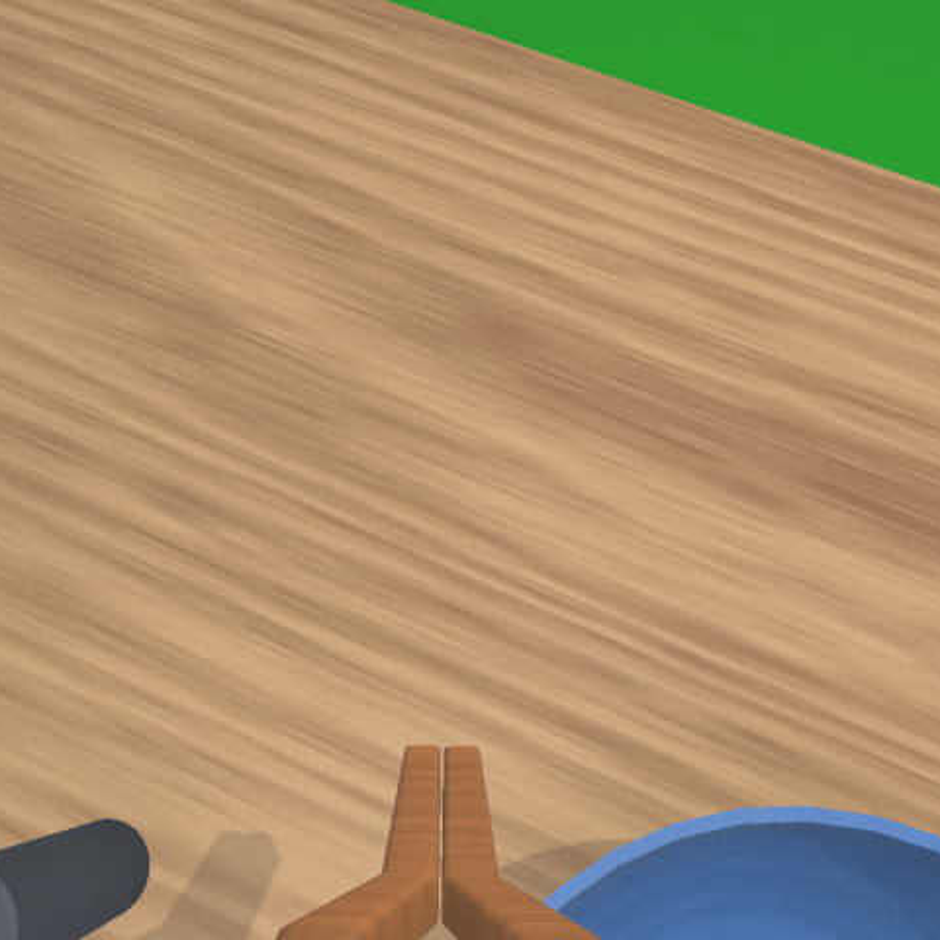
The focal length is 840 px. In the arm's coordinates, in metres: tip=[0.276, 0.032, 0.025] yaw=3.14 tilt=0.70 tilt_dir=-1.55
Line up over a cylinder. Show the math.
Cylinder: pixel (30, 888)
Where the gripper would land if it went straight down: (448, 748)
Error right in the image ≈ -0.079 m
Error up in the image ≈ -0.024 m
Image right, in the arm's axes = (cos(yaw), sin(yaw)) = (cos(3.14), sin(3.14)) = (-1.000, 0.002)
Image up, in the arm's axes = (-sin(yaw), cos(yaw)) = (-0.002, -1.000)
Move = error right * image right + error up * image up = -0.079 * (-1.000, 0.002) + (-0.024) * (-0.002, -1.000) = (0.079, 0.024) m
Goal = tip + move = (0.276, 0.032) + (0.079, 0.024) = (0.355, 0.056) m
Distance to move = sqrt(0.079^2 + 0.024^2) = 0.083 m
Lined up to begin with (within 0.02 m)? 0.083 >= 0.02, so no
